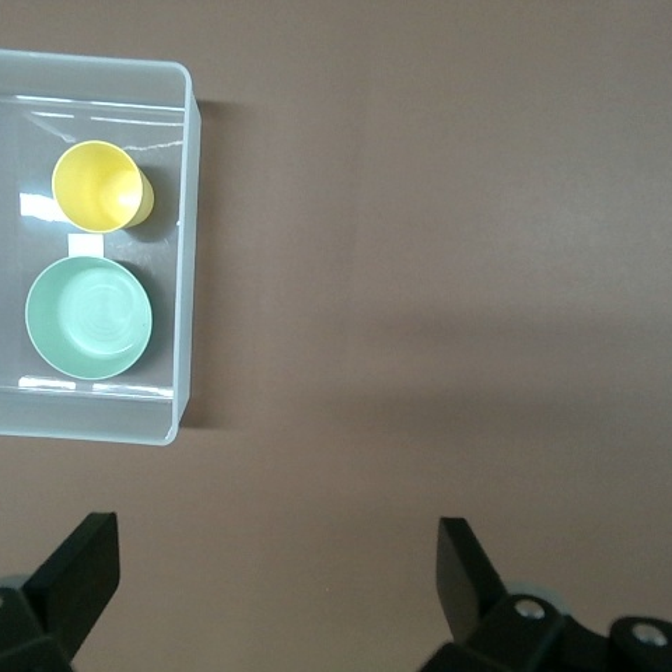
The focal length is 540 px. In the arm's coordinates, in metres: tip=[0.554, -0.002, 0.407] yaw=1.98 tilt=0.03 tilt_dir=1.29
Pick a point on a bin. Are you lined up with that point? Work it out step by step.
Bin: pixel (185, 251)
Where the gripper would land: (294, 358)
Gap right in the image: about -0.093 m
Gap up in the image: about 0.110 m
Image right, in the arm's axes = (cos(yaw), sin(yaw)) = (cos(1.98), sin(1.98)) = (-0.398, 0.917)
Image up, in the arm's axes = (-sin(yaw), cos(yaw)) = (-0.917, -0.398)
Move = gap right * image right + gap up * image up = -0.093 * (-0.398, 0.917) + 0.110 * (-0.917, -0.398) = (-0.064, -0.129) m
Target = tip + move = (0.554, -0.002) + (-0.064, -0.129) = (0.490, -0.131) m
Length of the move = sqrt((-0.064)^2 + (-0.129)^2) = 0.144 m
Lined up (within 0.02 m)? 0.144 >= 0.02, so no
